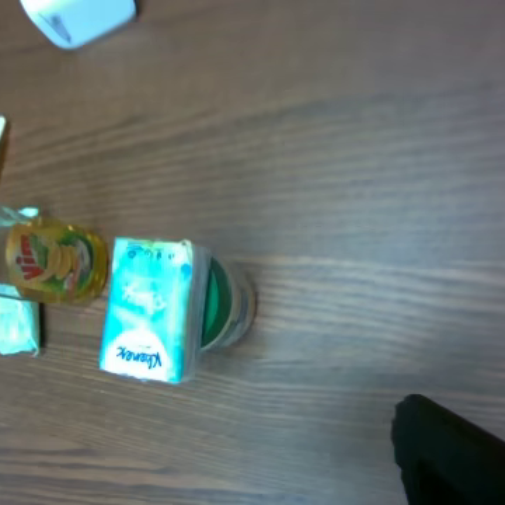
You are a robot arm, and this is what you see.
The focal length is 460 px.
To get the white barcode scanner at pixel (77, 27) more centred, should the arm rotate the camera a bit left?
Answer:
Yes
If the white barcode scanner were moved to the opposite side of the gripper, would it then be to the right of the gripper from the camera's view?
Answer:
Yes
